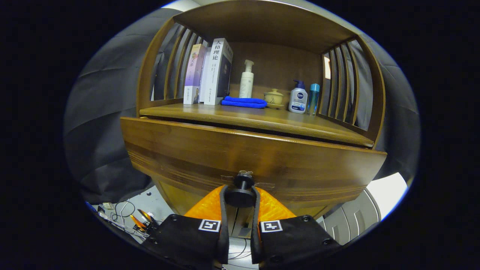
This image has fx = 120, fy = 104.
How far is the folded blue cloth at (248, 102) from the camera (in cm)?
35.5
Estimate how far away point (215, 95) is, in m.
0.315
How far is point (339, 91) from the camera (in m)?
0.284
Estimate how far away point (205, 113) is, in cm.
18.6
